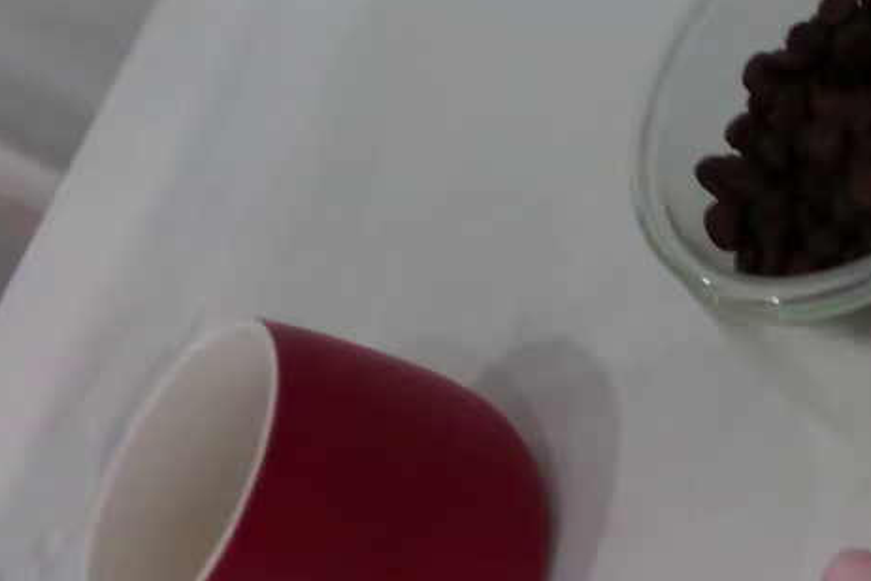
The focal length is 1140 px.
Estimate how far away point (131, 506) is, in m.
0.282
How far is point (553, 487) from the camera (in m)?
0.298
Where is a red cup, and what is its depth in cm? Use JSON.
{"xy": [296, 464], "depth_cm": 23.7}
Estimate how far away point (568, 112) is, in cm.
38.0
